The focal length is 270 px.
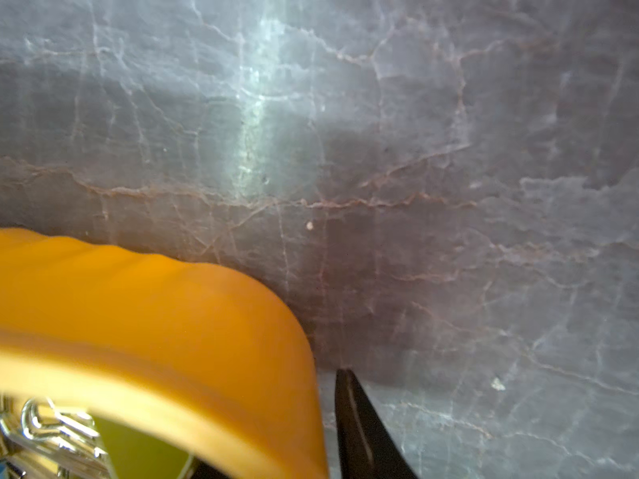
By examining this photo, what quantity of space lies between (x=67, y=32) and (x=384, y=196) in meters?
0.114

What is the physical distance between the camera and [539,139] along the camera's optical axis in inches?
3.56

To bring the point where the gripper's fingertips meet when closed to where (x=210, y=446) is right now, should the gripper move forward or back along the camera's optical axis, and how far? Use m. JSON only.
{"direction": "back", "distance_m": 0.042}

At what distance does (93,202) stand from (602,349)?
0.195 metres

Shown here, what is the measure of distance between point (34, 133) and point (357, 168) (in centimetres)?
11.2

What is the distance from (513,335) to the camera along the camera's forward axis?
10.7cm

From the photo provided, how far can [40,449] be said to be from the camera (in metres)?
0.104

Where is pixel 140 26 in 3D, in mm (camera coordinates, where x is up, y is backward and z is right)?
(62, -79, -56)

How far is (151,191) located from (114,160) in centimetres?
1.5

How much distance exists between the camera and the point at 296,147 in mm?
89

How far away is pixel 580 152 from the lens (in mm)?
92

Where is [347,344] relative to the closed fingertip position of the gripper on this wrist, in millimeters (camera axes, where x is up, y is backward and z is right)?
(11, -12, 18)

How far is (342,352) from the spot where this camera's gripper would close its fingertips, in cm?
2.2

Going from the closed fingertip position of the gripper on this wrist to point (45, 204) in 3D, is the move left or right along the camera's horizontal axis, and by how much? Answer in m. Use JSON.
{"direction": "left", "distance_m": 0.094}

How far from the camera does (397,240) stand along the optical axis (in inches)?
3.84

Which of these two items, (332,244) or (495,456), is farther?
(495,456)

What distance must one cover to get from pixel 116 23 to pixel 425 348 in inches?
5.87

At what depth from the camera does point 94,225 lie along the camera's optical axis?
9.3 centimetres

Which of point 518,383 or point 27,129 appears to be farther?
point 518,383

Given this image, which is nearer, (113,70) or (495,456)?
(113,70)

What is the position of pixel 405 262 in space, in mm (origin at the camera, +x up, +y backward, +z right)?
(-7, -99, 30)

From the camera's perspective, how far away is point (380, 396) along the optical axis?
4.46 inches

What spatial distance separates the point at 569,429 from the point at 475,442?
3.6 centimetres

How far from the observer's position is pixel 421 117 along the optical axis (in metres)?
0.088

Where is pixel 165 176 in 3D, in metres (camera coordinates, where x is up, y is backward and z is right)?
(0.021, -0.090, -0.054)
